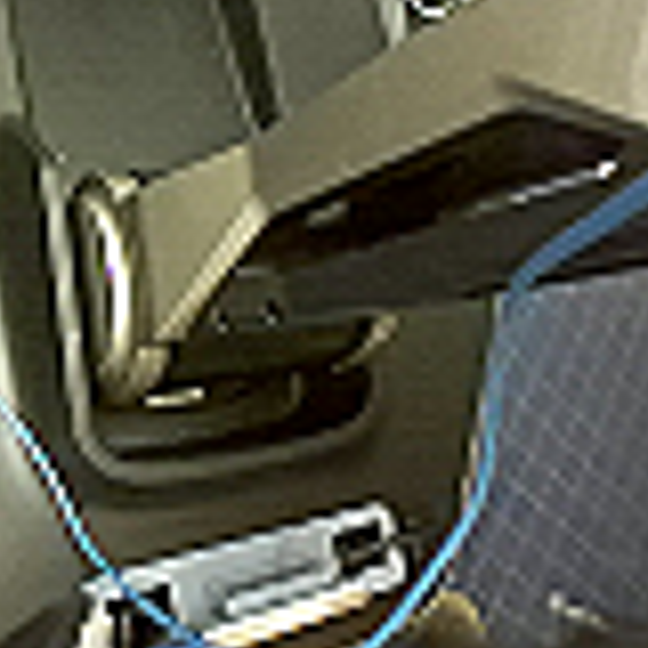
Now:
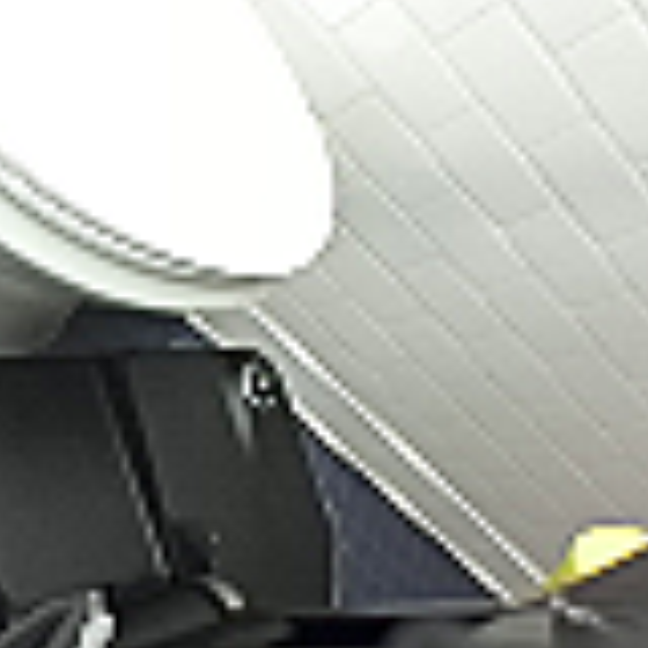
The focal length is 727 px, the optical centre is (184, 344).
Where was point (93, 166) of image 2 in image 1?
out of view
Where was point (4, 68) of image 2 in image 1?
out of view
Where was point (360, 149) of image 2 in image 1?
out of view
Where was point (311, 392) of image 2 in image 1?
hidden
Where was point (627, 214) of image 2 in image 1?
out of view
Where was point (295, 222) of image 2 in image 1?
out of view
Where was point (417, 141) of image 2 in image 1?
out of view
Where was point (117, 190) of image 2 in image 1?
out of view
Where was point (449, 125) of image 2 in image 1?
out of view
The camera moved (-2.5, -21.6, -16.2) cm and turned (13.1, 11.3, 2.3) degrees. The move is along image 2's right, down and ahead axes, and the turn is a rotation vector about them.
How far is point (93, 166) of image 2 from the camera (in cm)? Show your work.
Same point in image 1: out of view, so can't triangulate
Depth: about 56.1 cm
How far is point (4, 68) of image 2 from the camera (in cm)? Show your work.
Same point in image 1: out of view, so can't triangulate
Depth: about 53.6 cm
